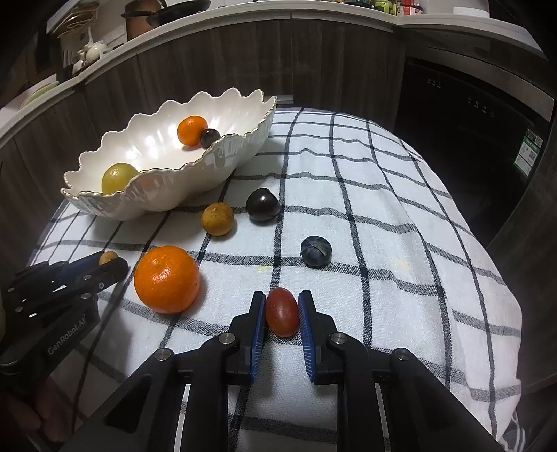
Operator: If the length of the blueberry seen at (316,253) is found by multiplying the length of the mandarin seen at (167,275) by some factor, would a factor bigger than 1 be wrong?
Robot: yes
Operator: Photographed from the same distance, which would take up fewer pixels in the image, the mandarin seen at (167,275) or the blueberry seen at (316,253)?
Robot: the blueberry
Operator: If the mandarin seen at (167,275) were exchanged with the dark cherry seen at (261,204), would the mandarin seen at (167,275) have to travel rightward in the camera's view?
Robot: yes
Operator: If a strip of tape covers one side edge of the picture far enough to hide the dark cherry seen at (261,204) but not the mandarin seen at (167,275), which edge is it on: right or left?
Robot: right
